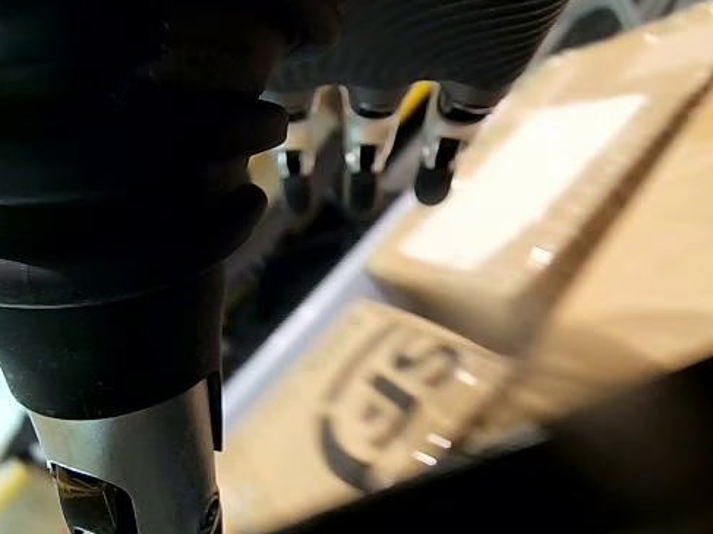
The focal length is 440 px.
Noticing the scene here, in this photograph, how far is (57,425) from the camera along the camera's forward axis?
61 mm

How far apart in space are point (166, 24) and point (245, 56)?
0.012 m

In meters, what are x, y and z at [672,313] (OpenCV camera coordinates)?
(0.104, 0.016, 0.162)

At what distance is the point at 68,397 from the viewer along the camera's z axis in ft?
0.194

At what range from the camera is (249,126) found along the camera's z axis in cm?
6.2

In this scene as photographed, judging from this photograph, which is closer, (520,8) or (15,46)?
(15,46)

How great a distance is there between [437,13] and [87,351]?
0.078 metres

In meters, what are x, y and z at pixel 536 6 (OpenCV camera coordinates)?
(0.034, -0.049, 0.090)

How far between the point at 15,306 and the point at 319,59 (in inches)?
2.66

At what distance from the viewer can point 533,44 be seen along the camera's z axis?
102 millimetres

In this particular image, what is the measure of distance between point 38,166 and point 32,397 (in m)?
0.036

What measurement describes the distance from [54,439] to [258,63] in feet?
0.206

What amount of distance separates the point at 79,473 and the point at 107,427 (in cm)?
1.0

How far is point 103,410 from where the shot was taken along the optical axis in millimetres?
61

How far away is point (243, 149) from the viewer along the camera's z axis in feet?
0.203

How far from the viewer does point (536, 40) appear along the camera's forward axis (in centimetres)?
10.4

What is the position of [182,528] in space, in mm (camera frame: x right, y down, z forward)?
(-31, 47, 76)

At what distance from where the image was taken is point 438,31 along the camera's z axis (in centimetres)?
8.4

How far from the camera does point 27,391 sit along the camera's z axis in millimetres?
59
